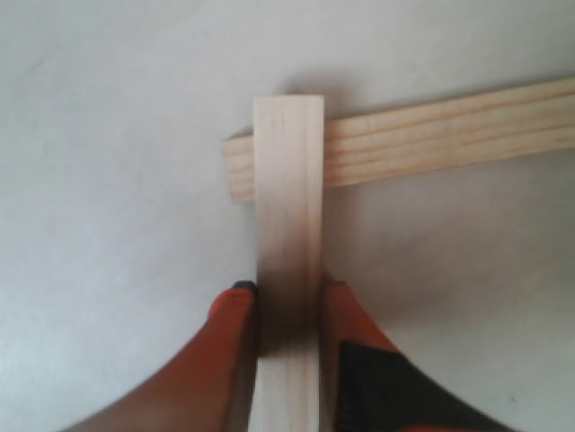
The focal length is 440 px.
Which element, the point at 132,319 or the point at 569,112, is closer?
the point at 569,112

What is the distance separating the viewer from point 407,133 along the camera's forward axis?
0.378ft

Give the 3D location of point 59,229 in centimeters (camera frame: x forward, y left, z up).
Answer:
(13.0, 6.6, -1.0)

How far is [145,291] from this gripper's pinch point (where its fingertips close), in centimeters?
4.4

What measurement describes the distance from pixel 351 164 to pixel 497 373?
7.5cm

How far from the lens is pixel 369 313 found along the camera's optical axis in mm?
129

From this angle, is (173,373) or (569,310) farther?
(569,310)

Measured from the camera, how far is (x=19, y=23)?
125mm

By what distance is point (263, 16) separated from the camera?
121 mm

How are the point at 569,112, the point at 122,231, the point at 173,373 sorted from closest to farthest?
1. the point at 173,373
2. the point at 569,112
3. the point at 122,231

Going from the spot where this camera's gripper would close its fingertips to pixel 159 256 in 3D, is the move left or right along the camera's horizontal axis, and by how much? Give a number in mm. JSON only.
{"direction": "left", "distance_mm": 39}

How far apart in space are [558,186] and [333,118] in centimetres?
6.4

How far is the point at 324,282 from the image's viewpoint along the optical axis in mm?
127

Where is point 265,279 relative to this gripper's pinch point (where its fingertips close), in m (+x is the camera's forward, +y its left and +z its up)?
(-0.009, 0.007, 0.011)

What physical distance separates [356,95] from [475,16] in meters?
0.037

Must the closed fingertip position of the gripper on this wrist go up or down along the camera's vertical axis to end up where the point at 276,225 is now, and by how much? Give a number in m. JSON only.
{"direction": "up", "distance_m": 0.025}

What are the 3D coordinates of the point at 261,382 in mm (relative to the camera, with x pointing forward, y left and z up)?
(72, 4, -30)

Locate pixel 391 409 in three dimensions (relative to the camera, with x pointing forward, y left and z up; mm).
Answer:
(63, -15, -30)

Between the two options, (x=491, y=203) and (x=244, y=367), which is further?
(x=491, y=203)

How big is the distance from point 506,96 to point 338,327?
7.2 cm

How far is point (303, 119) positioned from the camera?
0.104 meters

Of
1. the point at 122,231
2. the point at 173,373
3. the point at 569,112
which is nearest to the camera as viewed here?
the point at 173,373

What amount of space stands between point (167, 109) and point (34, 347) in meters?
0.082

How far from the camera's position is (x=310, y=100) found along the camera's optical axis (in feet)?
0.341

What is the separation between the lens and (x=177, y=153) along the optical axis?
126 millimetres

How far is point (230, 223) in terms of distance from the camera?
0.128 m

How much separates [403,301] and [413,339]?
12 mm
